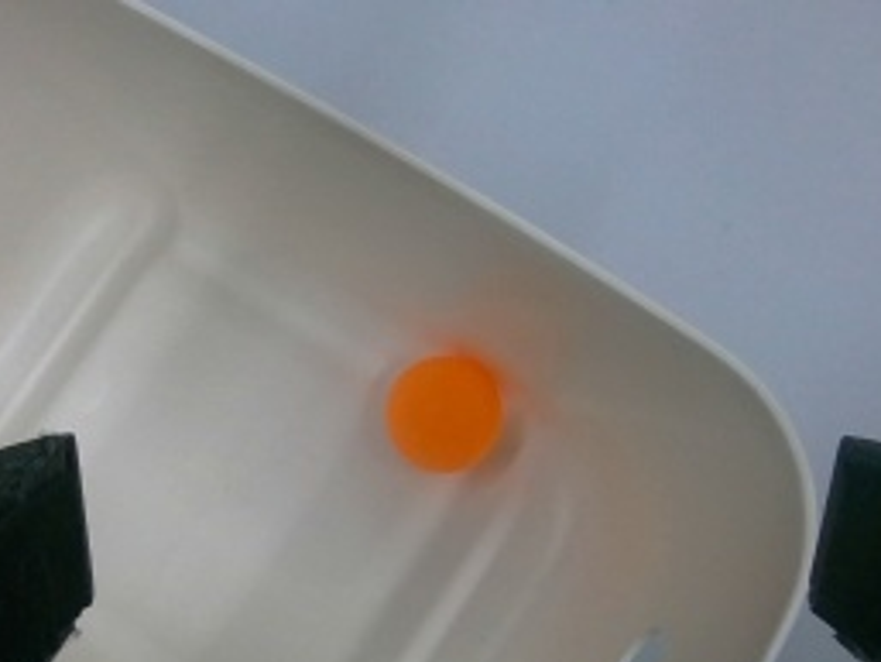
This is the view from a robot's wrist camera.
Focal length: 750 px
From the image, the width of the small orange ball located at 447,413 is estimated at 0.038 metres.
The image puts the small orange ball located at 447,413 at a depth of 0.253 metres.
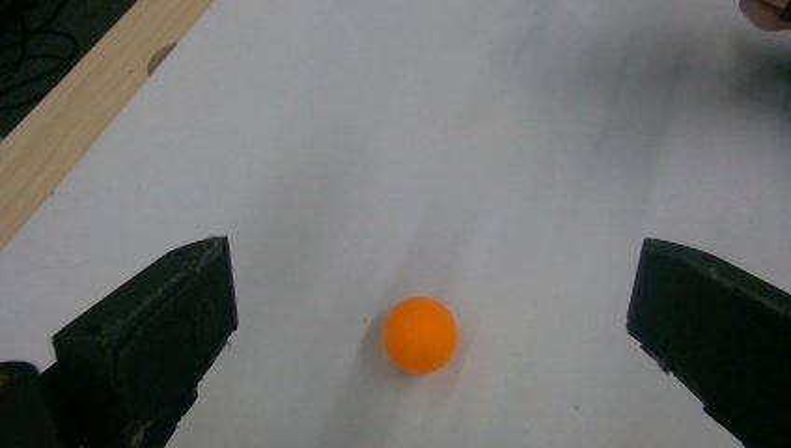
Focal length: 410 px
From the image, the width of the ball located at 420,335 is estimated at 0.040 metres.
The image puts the ball located at 420,335 at a depth of 0.207 metres.
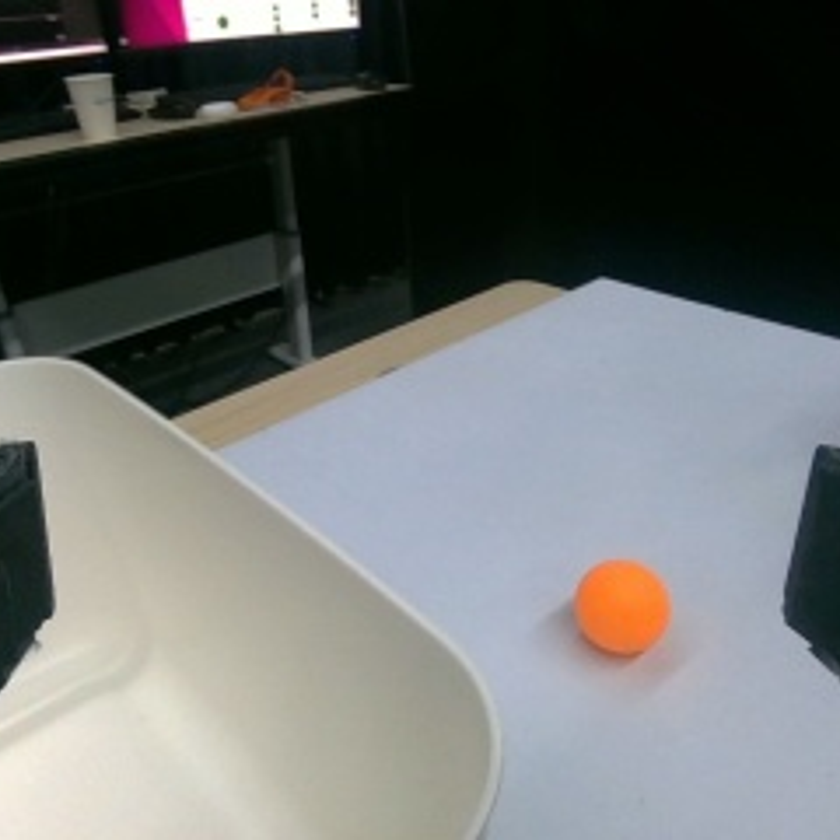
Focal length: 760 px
The image puts the ball located at 628,607 at a depth of 0.322 metres.
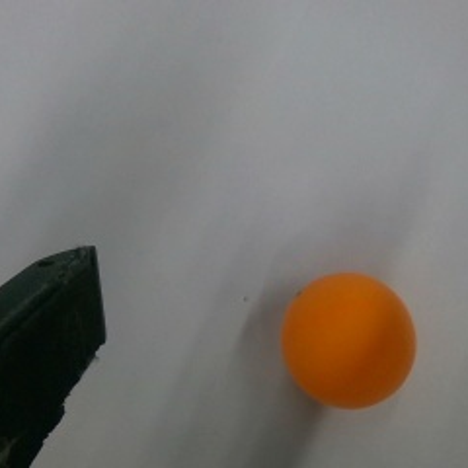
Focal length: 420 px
The image puts the ball located at 348,340 at a depth of 0.116 metres.
